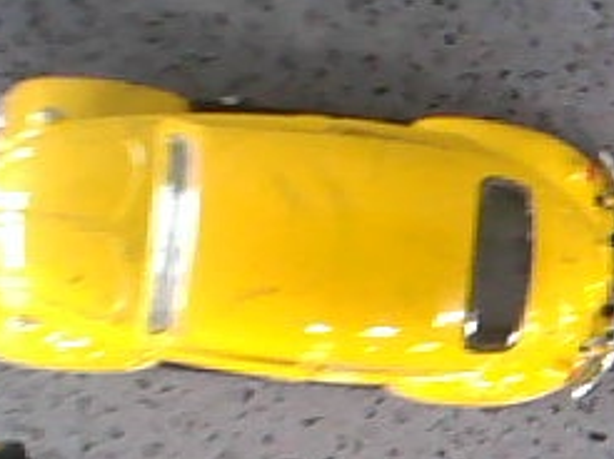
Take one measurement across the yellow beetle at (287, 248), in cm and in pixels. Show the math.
Physical size ≈ 4.0 cm
Edge pixels: (276, 378), (300, 115)
Size in pixels = sqrt((300 - 276)^2 + (378 - 115)^2) = 264 px
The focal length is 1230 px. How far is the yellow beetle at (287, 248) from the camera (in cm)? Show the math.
Depth = focal length * physical size / size in pixels = 1230 * 4.0 / 264 = 18.6 cm
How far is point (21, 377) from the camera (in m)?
0.217
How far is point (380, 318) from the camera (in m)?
0.180
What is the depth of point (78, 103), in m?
0.196
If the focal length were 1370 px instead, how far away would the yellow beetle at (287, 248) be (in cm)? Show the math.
Depth = focal length * physical size / size in pixels = 1370 * 4.0 / 264 = 20.8 cm
